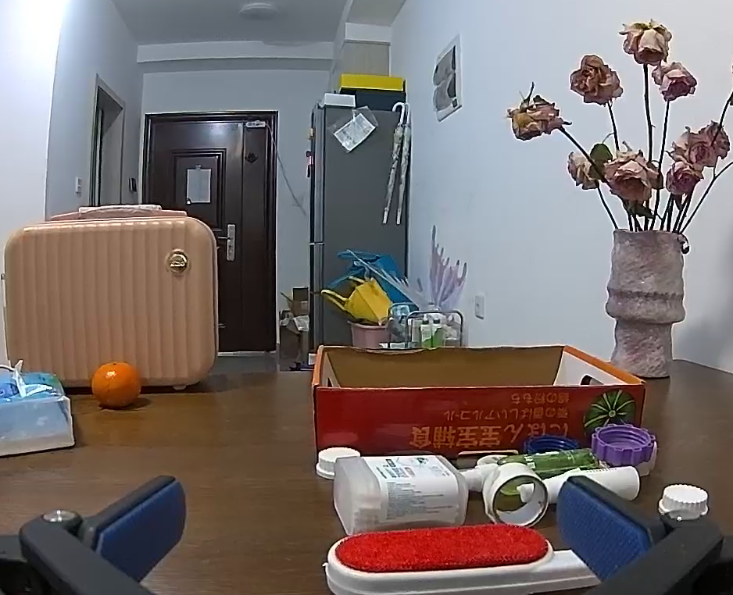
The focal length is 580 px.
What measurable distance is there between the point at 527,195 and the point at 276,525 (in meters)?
1.685

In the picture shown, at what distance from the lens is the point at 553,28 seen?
1610 mm

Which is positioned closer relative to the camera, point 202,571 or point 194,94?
point 202,571

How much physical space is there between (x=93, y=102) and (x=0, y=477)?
3.665 m

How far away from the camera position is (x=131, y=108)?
4526 mm

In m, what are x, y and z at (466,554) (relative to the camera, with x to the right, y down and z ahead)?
(0.056, 0.144, 0.302)

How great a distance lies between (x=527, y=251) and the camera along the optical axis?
1.898 meters

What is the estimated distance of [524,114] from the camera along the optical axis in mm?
759

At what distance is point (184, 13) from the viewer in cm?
396.2

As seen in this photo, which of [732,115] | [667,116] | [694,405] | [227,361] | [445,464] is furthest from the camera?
[227,361]

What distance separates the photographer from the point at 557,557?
0.307 m

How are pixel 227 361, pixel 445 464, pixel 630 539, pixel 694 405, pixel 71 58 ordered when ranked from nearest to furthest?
pixel 630 539 → pixel 445 464 → pixel 694 405 → pixel 71 58 → pixel 227 361

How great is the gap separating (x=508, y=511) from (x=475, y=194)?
2079mm

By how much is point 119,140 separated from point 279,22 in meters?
1.575

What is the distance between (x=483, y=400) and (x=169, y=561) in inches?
12.44

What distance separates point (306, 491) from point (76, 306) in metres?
0.467

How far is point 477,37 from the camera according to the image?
7.453ft

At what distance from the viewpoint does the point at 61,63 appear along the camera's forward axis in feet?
8.972

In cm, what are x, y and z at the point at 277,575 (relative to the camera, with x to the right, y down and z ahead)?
(-5.6, 17.1, 32.9)

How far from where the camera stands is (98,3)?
323.1 centimetres

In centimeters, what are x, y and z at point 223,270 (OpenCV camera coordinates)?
(-127.3, -24.9, 512.2)

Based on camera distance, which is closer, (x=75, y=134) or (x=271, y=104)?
(x=75, y=134)

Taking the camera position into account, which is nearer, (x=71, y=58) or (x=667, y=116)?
(x=667, y=116)
